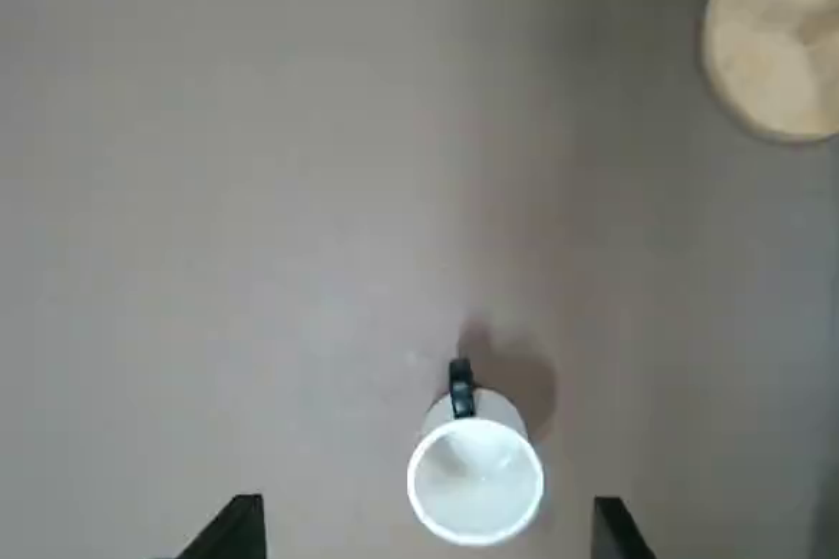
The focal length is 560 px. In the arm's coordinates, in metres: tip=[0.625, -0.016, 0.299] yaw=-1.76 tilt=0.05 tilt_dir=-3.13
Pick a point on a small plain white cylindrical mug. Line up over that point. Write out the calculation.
Small plain white cylindrical mug: pixel (476, 475)
Spot straight below the gripper: (453, 321)
Offset right in the picture ~ 0.019 m
Offset up in the picture ~ -0.133 m
Picture right, in the arm's axes = (cos(yaw), sin(yaw)) = (cos(-1.76), sin(-1.76)) = (-0.188, -0.982)
Picture up, in the arm's axes = (-sin(yaw), cos(yaw)) = (0.982, -0.188)
Move = offset right * picture right + offset up * picture up = 0.019 * (-0.188, -0.982) + (-0.133) * (0.982, -0.188) = (-0.134, 0.006) m
New position = tip + move = (0.625, -0.016) + (-0.134, 0.006) = (0.491, -0.010) m
Length of the move = sqrt((-0.134)**2 + 0.006**2) = 0.134 m
Lined up to begin with (within 0.02 m)? 0.134 >= 0.02, so no
